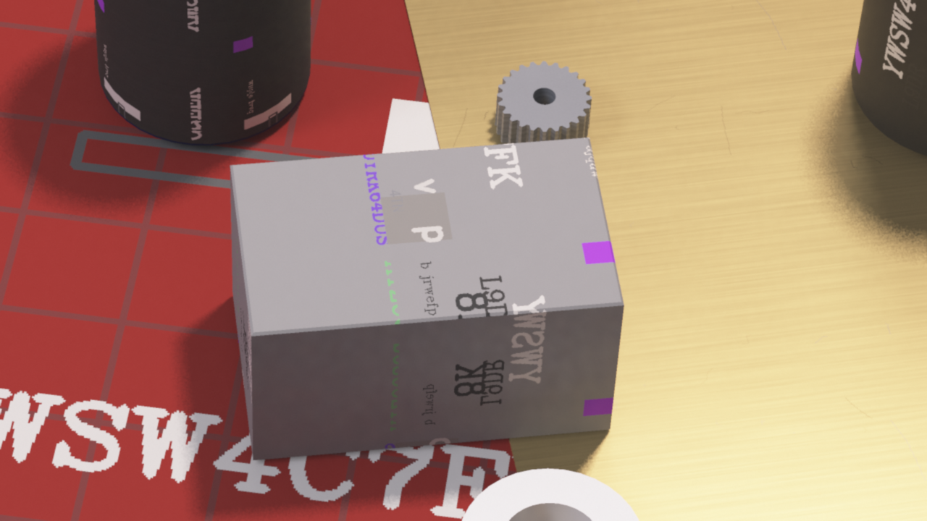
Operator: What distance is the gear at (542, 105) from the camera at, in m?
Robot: 1.256 m
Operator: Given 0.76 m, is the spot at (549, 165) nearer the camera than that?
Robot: no
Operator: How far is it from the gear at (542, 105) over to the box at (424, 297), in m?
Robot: 0.143 m
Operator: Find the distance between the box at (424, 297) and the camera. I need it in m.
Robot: 1.135 m
